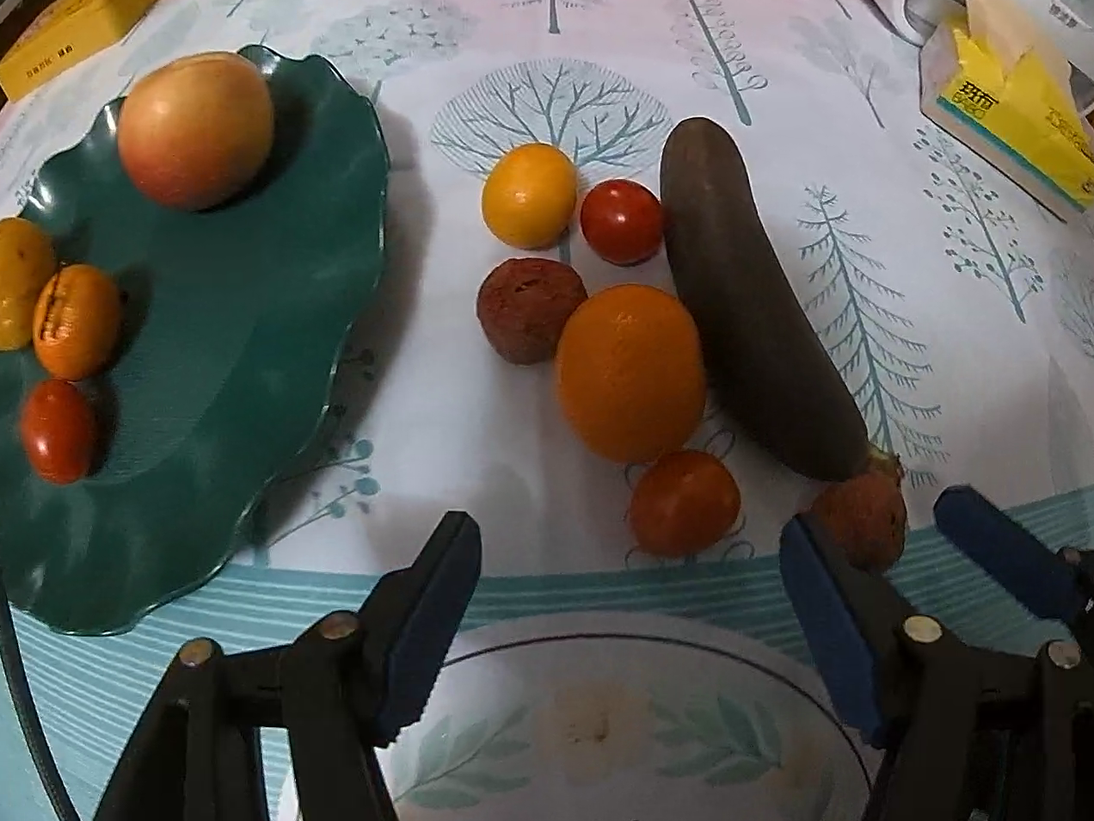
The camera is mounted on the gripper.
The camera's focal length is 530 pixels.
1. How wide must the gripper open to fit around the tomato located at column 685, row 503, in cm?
About 3.0 centimetres across.
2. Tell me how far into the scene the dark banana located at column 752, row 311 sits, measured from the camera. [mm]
146 millimetres.
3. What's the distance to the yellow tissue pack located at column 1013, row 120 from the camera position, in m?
About 0.226 metres from the camera.
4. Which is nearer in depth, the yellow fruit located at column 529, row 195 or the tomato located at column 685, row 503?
That's the tomato.
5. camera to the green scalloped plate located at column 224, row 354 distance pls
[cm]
It's 13.7 centimetres away.
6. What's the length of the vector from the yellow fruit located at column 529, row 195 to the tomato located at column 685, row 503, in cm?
Somewhere around 10.1 centimetres.
